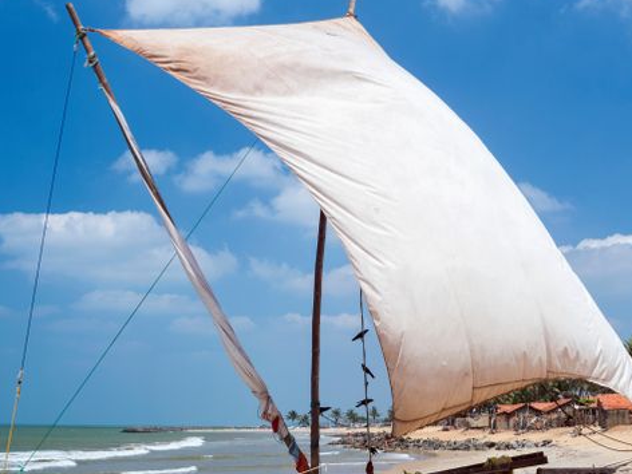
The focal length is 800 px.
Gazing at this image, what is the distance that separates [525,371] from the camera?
11.2 metres

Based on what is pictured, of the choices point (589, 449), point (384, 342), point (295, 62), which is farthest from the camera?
point (589, 449)

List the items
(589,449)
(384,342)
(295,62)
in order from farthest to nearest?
(589,449)
(295,62)
(384,342)

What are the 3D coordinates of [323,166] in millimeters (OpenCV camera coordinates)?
(122, -999, 11187)

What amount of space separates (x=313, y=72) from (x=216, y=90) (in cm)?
164

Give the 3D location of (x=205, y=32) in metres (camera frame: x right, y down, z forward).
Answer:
(-1.70, -3.20, 12.49)

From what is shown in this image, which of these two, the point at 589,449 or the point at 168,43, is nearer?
the point at 168,43

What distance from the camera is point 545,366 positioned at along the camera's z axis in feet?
37.1

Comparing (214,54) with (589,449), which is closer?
(214,54)

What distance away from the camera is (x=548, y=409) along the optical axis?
67.2m

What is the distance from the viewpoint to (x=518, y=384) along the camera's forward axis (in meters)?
11.5

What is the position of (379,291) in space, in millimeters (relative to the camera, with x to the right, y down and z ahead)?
(852, 700, 10460)

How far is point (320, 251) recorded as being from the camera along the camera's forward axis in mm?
12822

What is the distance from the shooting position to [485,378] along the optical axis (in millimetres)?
10985

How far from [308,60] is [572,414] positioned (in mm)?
52664

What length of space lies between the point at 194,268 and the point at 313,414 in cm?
282

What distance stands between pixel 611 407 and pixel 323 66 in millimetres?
50777

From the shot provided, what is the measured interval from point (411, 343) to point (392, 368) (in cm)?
43

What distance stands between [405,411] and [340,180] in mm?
3267

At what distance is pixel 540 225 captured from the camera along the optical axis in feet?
40.9

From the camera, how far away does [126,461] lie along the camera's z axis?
2253 inches

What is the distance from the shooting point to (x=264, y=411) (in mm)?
11034
